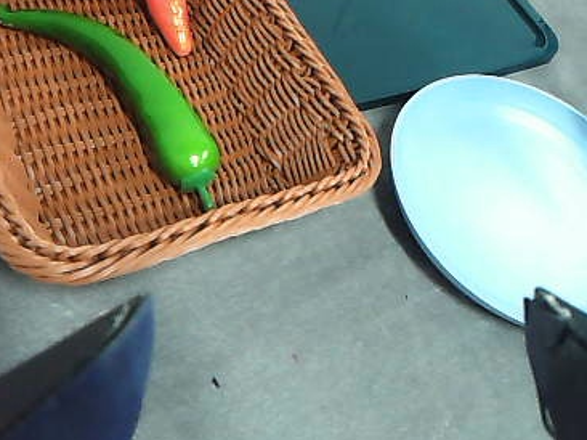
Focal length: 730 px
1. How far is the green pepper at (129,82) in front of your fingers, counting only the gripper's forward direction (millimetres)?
278 millimetres
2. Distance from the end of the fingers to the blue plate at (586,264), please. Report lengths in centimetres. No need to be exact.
38 centimetres
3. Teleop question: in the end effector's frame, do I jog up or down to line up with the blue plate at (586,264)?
Down
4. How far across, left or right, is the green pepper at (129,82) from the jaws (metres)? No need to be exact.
Left: 0.12 metres
